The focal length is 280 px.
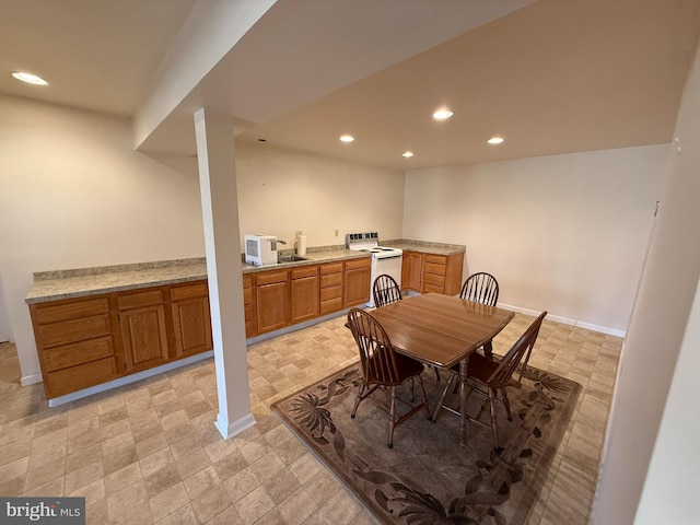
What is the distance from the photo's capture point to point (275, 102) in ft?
4.92

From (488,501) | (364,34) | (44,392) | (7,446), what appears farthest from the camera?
(44,392)

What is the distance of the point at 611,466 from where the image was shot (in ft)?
3.51

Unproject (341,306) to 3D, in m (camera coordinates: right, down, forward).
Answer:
(-0.12, 0.64, 3.99)

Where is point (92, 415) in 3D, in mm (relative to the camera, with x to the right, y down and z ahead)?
(-1948, 1154, 2088)

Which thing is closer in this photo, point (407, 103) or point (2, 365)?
point (407, 103)

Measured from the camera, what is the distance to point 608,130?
102 inches

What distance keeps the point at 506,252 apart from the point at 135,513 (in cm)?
476

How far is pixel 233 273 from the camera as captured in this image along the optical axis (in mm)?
1798

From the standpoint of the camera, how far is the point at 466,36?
4.08 feet

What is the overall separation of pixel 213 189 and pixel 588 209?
4292mm

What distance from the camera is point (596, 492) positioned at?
1.48 m

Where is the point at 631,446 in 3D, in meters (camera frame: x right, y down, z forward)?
(0.70, 0.46, 0.69)

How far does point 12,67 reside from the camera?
1691mm

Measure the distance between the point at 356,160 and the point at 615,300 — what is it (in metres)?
3.93

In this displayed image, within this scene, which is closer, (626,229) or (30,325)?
(30,325)

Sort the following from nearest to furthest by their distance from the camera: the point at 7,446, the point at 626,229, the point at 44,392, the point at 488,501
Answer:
1. the point at 488,501
2. the point at 7,446
3. the point at 44,392
4. the point at 626,229

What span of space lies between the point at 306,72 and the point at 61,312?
8.11 ft

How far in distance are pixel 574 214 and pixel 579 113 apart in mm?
1956

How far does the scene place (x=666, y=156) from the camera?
3.02 metres

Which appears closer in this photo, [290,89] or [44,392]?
[290,89]

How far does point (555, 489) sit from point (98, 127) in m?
4.33

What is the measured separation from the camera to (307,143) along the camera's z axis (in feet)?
11.0
